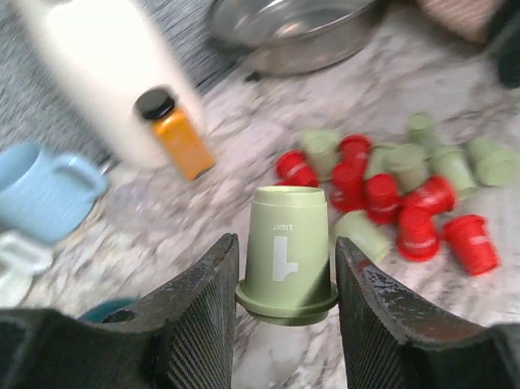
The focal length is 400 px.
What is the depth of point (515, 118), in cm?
40.6
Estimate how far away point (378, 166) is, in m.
0.374
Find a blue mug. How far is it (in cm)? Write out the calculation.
Location: (39, 192)
Edge pixels: (10, 227), (62, 154)
Span in pixels = sqrt((62 - 10)**2 + (227 - 154)**2) = 90 px
True span ~ 9.9 cm
Distance = focal length * true span / span in pixels = 400 * 9.9 / 90 = 44.0 cm
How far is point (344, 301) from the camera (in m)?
0.113
